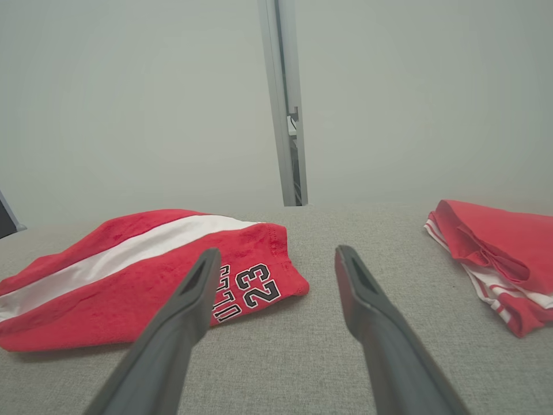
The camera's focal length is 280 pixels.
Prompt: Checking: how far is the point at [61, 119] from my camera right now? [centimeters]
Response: 79.3 cm

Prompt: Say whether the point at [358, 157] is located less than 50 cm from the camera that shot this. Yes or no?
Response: no

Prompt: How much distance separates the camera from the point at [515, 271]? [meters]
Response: 0.230 m

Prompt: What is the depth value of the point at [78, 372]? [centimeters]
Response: 22.0 cm

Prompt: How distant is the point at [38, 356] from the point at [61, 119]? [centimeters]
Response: 77.1 cm

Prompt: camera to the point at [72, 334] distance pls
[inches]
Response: 9.0 in

